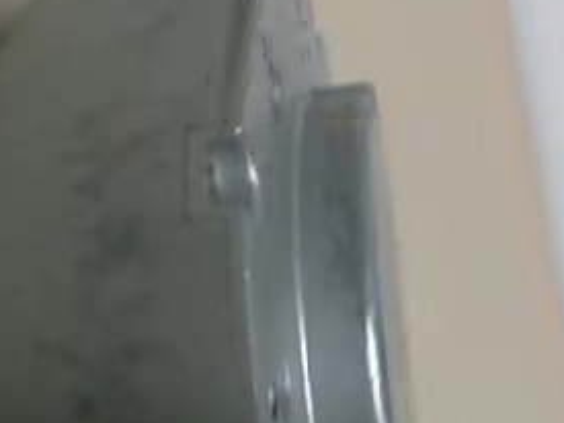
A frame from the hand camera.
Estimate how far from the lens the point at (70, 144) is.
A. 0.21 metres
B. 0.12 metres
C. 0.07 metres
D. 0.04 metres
C.

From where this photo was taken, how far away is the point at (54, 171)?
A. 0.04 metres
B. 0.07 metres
B.

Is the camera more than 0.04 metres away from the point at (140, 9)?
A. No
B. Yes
B.

